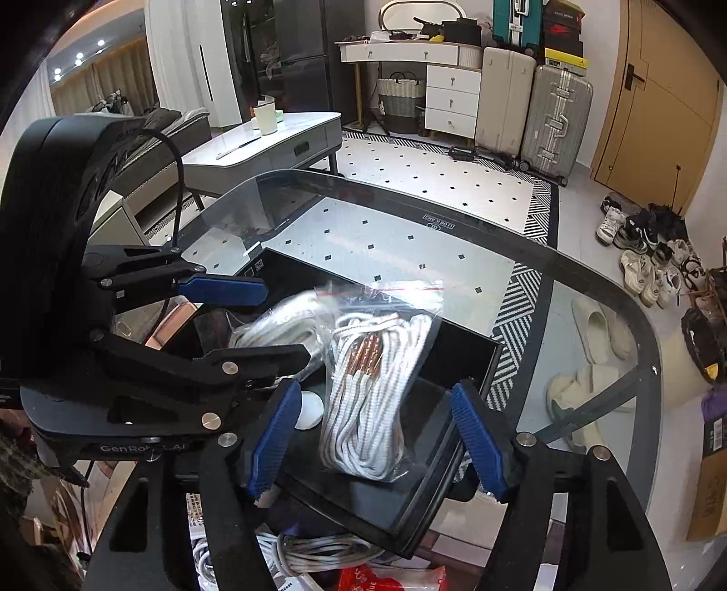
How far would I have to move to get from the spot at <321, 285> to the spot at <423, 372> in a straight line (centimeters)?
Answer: 9.4
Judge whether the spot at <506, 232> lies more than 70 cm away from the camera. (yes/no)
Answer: no
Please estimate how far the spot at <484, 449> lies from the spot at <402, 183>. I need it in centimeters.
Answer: 131.8
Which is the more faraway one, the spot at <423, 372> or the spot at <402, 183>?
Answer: spot at <402, 183>
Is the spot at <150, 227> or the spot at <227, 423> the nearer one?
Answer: spot at <227, 423>
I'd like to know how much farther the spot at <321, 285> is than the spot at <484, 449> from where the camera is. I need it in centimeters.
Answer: 10.8
